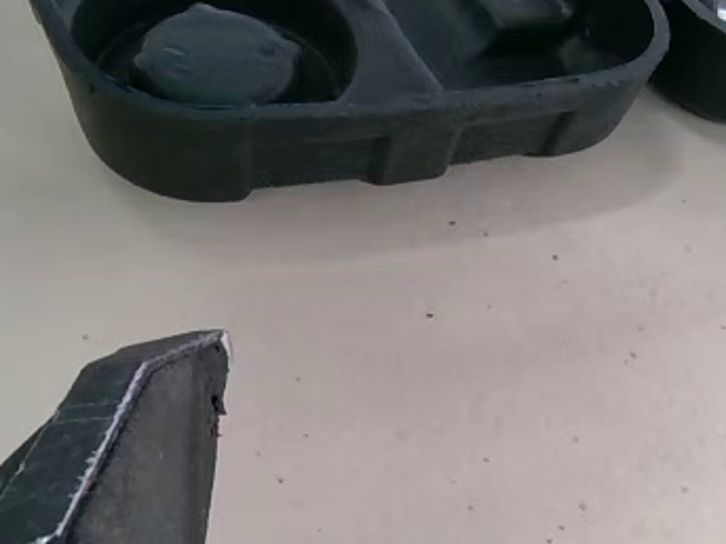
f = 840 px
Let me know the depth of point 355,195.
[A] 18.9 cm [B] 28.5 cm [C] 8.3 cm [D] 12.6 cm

[A]

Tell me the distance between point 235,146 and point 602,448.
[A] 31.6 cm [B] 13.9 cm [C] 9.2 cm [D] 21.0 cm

[C]

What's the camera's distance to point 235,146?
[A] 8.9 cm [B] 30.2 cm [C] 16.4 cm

[C]

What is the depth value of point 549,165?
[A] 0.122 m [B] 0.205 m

[B]

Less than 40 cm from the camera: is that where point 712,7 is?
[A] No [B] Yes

[B]

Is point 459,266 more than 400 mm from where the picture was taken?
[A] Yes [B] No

[B]

